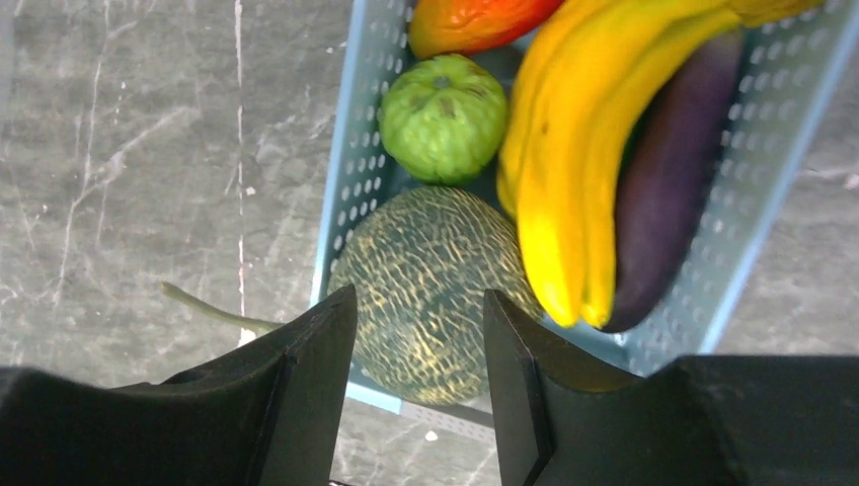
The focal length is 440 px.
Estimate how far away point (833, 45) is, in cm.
18.0
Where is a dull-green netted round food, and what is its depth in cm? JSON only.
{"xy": [431, 252], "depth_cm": 20.3}
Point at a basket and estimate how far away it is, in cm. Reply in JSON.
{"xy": [797, 50], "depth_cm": 19.9}
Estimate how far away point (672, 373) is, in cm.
3.7
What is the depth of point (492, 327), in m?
0.12
